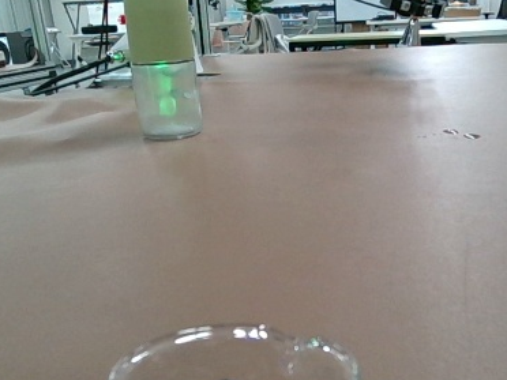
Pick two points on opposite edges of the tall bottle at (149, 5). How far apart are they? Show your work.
True size ≈ 6.4 cm
Edges: (124, 8), (185, 2)
Size in pixels = sqrt((185 - 124)^2 + (8 - 2)^2) = 61 px
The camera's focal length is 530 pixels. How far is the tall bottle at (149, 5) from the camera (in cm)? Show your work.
Distance from the camera = focal length * true size / size in pixels = 530 * 6.4 / 61 = 55.6 cm
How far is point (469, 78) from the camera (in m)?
0.927
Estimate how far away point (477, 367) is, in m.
0.195
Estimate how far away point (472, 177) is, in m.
0.407
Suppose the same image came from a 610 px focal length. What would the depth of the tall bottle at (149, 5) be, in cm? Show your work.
Distance from the camera = focal length * true size / size in pixels = 610 * 6.4 / 61 = 64.0 cm
